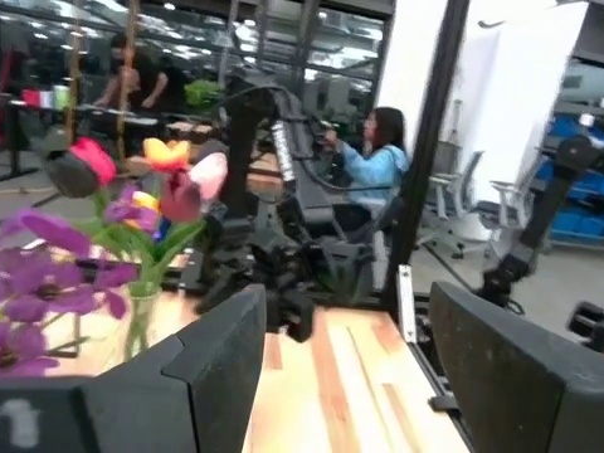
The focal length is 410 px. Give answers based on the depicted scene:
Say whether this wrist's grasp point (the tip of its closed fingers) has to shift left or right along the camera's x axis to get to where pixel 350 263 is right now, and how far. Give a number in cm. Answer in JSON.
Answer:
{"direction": "right", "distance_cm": 5.2}

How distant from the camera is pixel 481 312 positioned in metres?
0.083

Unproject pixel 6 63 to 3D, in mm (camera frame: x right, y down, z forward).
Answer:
(-2850, -1575, 4004)

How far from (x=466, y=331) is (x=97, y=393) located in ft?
0.236

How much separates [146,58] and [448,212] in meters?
3.467

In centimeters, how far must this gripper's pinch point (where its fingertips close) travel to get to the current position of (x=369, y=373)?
57.0

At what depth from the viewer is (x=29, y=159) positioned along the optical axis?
13.378 feet

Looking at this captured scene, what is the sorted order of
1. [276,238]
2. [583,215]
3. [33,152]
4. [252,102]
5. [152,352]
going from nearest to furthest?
[152,352] → [276,238] → [252,102] → [33,152] → [583,215]

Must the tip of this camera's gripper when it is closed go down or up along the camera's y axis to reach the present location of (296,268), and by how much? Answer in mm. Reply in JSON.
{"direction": "down", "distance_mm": 37}

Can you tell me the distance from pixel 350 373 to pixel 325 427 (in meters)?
0.128

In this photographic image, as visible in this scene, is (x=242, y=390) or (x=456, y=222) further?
(x=456, y=222)

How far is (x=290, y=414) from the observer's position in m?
0.520

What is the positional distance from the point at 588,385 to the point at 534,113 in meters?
4.464

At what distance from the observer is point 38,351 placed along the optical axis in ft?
0.588

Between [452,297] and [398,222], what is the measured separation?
0.715 m

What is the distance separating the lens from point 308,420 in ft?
1.691

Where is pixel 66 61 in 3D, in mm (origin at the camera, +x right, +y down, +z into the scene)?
(-2349, -1649, 4114)

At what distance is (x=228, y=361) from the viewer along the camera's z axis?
74mm

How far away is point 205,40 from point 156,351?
15.603 ft

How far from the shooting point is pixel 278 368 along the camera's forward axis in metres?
0.608

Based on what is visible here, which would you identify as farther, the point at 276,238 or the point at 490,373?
the point at 276,238

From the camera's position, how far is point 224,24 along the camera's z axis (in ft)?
14.004

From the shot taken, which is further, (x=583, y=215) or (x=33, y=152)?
(x=583, y=215)

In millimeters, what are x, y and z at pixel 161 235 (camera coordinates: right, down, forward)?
(-136, 9, 400)

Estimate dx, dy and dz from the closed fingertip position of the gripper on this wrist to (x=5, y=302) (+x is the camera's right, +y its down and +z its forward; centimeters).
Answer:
(-14.2, 1.3, 7.0)

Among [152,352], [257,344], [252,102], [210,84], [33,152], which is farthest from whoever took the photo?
[33,152]

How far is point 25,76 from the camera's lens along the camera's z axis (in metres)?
4.072
